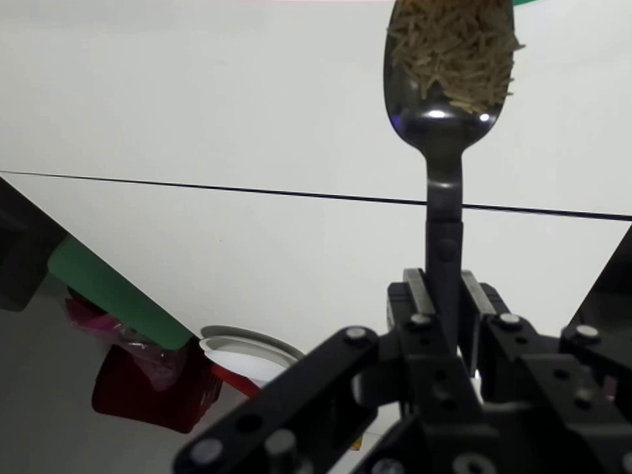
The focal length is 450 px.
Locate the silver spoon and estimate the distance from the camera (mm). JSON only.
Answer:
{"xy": [443, 134], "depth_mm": 148}

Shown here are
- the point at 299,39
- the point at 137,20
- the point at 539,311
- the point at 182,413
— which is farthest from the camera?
the point at 182,413

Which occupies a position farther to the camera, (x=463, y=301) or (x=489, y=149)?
(x=489, y=149)

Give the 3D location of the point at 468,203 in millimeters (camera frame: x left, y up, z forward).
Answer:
(-148, 32, 426)

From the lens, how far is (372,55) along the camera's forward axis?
31.8cm

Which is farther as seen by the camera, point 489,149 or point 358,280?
point 358,280

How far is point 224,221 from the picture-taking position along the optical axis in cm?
58.3

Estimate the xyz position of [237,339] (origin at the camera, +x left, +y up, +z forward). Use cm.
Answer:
(17.0, -22.4, 100.1)

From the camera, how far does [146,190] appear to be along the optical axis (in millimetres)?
563

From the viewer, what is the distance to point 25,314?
2.32 metres

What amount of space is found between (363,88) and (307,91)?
0.05 m

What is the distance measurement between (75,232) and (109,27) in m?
0.46

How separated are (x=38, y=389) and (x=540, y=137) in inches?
93.63

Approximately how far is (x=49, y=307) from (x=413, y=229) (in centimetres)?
233.3

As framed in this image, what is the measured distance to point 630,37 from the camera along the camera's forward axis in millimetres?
257

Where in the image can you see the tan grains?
(455, 56)

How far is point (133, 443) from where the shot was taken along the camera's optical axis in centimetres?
190.3

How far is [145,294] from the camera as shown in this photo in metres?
1.00

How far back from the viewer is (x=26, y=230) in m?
1.67
